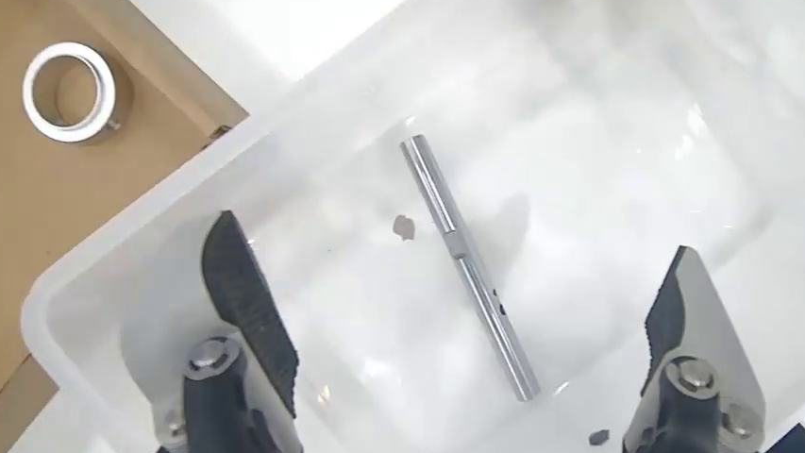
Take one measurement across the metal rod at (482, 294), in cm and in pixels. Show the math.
Actual size: about 15.8 cm
Opposite edges: (409, 136), (531, 399)
Size in pixels = sqrt((531 - 409)^2 + (399 - 136)^2) = 290 px
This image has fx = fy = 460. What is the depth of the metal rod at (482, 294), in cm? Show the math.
Depth = focal length * actual size / size in pixels = 460 * 15.8 / 290 = 25.1 cm
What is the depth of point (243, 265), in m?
0.114
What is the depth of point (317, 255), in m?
0.243
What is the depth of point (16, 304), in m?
0.245
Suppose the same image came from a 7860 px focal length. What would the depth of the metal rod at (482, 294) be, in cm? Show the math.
Depth = focal length * actual size / size in pixels = 7860 * 15.8 / 290 = 428.2 cm
